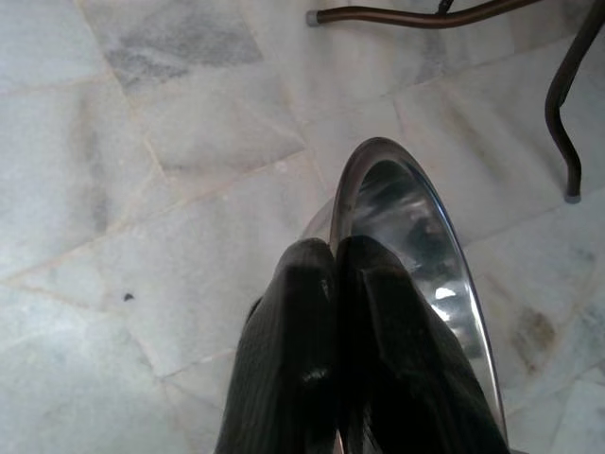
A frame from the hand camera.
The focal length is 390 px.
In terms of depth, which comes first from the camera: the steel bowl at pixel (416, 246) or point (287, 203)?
the steel bowl at pixel (416, 246)
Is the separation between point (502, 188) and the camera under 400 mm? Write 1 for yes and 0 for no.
0
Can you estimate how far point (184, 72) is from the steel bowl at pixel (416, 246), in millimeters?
604 mm
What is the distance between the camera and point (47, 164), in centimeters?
60.3 cm
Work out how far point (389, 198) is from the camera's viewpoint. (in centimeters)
17.6 cm
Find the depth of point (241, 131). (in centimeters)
66.7 cm
